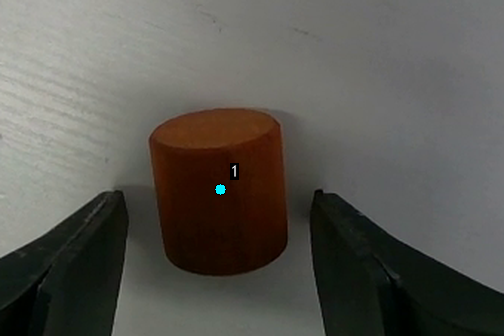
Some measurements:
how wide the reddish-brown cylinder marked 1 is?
29 mm

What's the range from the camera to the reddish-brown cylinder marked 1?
121 mm

